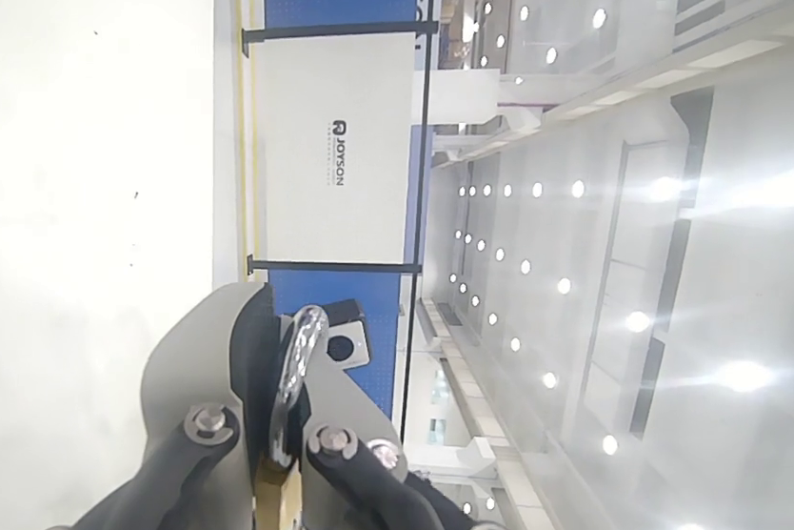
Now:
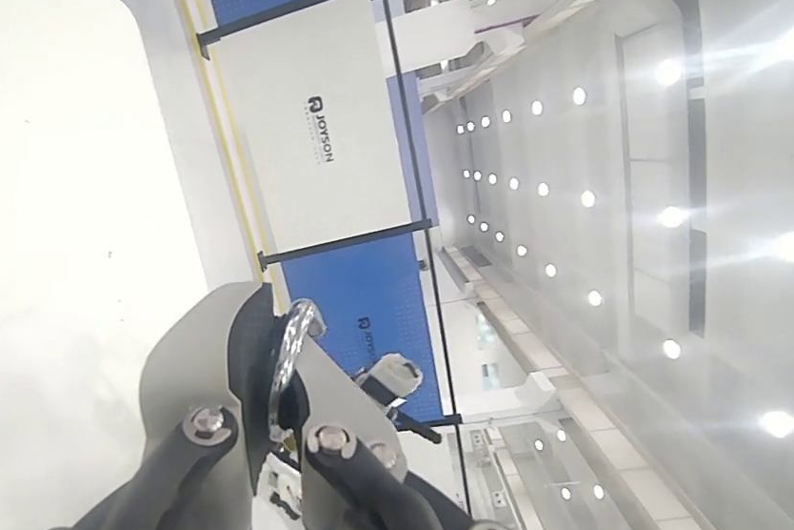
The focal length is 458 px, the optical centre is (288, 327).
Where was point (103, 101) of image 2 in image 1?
[169, 45]
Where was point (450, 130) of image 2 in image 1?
[453, 189]
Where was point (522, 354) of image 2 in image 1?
[471, 417]
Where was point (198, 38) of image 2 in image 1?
[242, 34]
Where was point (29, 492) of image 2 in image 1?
[7, 410]
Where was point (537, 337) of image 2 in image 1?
[488, 405]
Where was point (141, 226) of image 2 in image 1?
[172, 180]
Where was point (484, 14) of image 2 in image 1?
[509, 90]
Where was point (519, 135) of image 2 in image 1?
[514, 211]
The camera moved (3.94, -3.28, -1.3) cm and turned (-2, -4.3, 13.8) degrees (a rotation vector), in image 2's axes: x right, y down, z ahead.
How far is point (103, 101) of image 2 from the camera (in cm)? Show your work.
In image 1: (169, 45)
Lens distortion: small
With the camera's turn undone = (169, 45) rotated by (2, 4.3, -13.8) degrees = (137, 62)
Disparity in y = 62 - 101 = -39 px
Pixels from centre = 62 - 327 = -265 px
Depth = (focal length * move down - pixels from centre * move ahead) / disparity = (458 * (-3.28) - (-265) * (-1.3)) / (-39) = (-1502.24 - 344.5) / (-39) = -1846.74 / (-39) = 47.4 cm
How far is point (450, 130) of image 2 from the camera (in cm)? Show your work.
In image 1: (453, 189)
Lens distortion: small
With the camera's turn undone = (453, 189) rotated by (2, 4.3, -13.8) degrees = (453, 126)
Disparity in y = 126 - 130 = -4 px, too small to triangulate
Depth by eye ~ 757.0 cm
